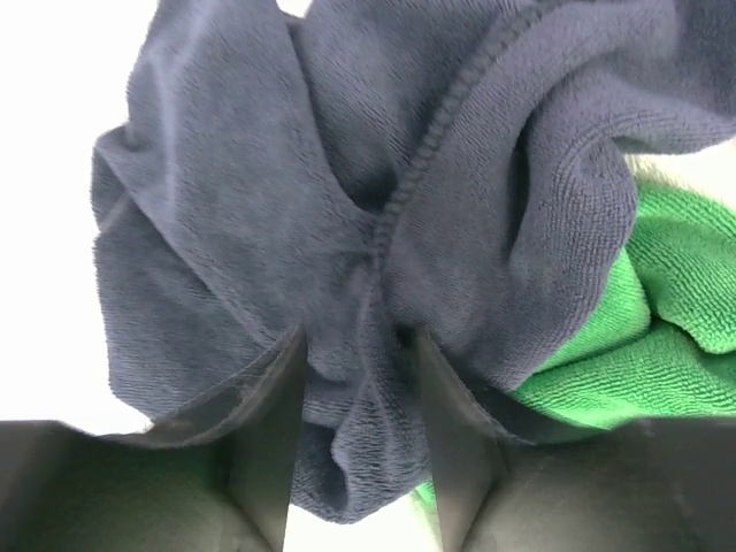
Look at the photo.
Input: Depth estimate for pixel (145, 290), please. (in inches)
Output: Approximately 6.7 inches.
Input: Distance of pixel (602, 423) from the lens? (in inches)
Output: Approximately 6.1 inches.
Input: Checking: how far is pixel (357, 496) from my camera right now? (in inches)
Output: Approximately 5.9 inches.
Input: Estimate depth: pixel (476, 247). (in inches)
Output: Approximately 5.6 inches.
